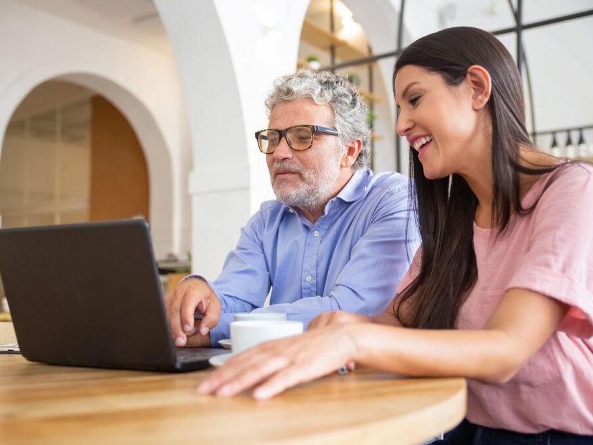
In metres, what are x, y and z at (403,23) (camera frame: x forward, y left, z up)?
(5.76, -0.99, 1.82)

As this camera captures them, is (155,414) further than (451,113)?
No

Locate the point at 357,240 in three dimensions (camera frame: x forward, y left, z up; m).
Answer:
(1.79, -0.17, -0.05)

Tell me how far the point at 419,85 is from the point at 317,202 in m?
0.74

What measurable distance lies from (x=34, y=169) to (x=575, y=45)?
29.3 ft

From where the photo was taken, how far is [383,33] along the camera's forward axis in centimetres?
585

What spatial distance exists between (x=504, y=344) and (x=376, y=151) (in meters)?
6.67

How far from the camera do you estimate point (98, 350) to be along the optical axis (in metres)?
0.97

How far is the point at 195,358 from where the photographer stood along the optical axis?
1.04 metres

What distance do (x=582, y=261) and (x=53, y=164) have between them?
1107cm

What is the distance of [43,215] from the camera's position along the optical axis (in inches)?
429

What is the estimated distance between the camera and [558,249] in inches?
36.5

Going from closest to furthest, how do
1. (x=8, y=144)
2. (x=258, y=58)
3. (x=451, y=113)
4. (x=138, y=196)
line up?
(x=451, y=113) → (x=258, y=58) → (x=138, y=196) → (x=8, y=144)

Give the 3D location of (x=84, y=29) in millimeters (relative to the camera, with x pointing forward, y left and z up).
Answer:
(7456, 2540, 2306)

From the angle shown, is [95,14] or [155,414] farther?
[95,14]

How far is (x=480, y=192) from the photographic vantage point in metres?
1.27

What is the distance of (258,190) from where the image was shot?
13.5ft

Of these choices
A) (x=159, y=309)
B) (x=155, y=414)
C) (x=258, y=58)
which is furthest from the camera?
(x=258, y=58)

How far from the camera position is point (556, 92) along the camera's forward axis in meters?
6.54

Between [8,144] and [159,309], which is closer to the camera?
[159,309]

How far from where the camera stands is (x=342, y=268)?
70.5 inches

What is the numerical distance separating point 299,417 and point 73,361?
0.56 m

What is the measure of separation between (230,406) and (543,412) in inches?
23.7
